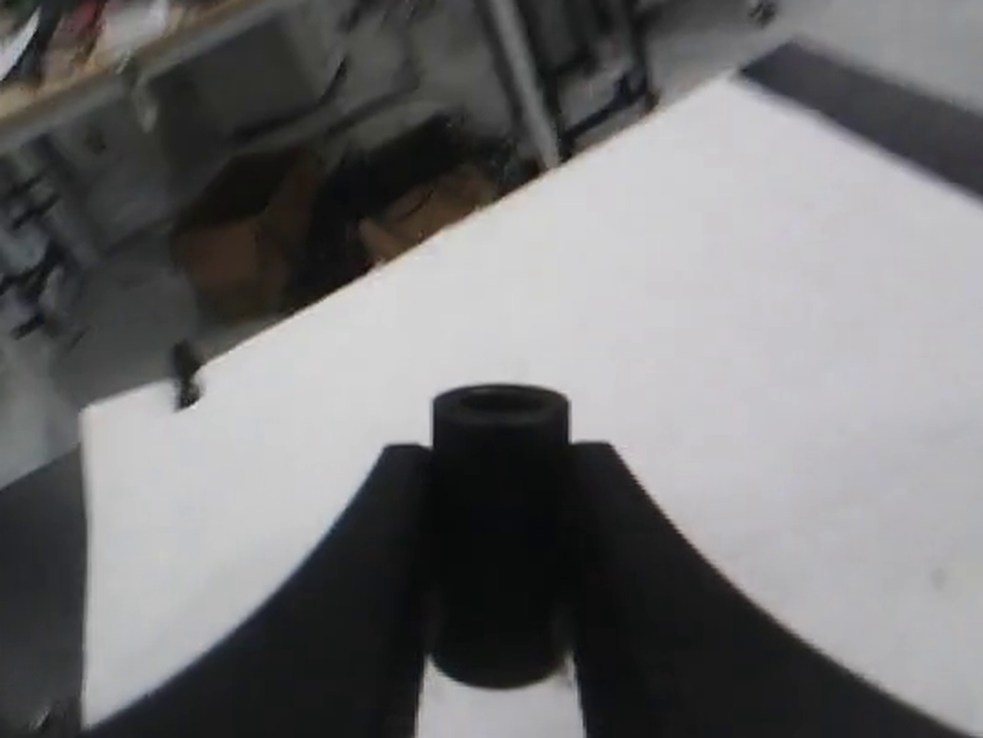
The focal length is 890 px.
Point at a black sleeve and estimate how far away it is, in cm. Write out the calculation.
Position in the image: (499, 433)
Edge pixels: (500, 384), (500, 687)
Span in pixels = 687 - 384 = 303 px
Physical span: about 3.5 cm
Depth = focal length * physical span / span in pixels = 890 * 3.5 / 303 = 10.3 cm
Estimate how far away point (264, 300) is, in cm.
219.9
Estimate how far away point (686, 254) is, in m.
0.626
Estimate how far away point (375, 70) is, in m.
3.166
